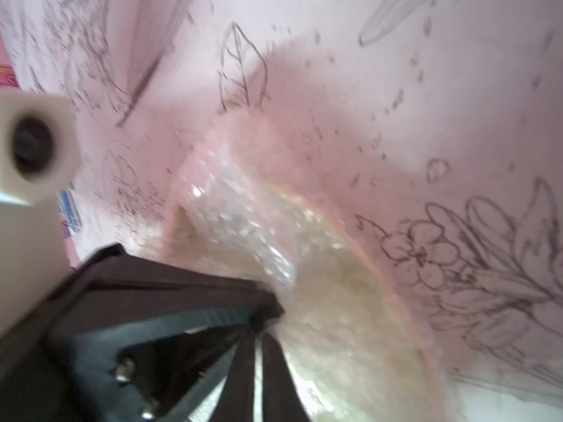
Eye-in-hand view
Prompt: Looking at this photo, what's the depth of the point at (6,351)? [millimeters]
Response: Around 67 millimeters.

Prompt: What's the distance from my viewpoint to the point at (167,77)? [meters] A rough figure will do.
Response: 0.13 meters or so.

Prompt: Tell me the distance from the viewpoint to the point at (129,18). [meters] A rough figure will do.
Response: That's 0.14 meters.

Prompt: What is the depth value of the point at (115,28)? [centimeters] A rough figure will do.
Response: The camera is 15 centimeters from the point at (115,28).

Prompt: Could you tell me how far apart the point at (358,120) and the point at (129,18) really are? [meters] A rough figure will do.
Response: They're about 0.16 meters apart.

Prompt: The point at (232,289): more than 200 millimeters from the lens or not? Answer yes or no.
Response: No

